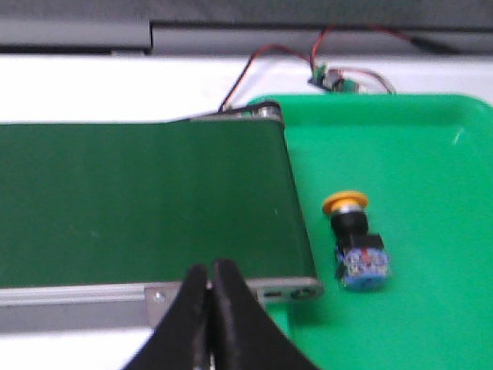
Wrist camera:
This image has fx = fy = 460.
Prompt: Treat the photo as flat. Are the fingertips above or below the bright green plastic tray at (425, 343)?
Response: above

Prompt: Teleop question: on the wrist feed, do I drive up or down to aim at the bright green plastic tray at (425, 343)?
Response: down

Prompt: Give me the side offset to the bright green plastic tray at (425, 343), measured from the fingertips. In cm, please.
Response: right 15.0

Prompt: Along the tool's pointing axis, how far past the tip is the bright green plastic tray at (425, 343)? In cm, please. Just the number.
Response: 16.4

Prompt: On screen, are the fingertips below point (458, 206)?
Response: yes

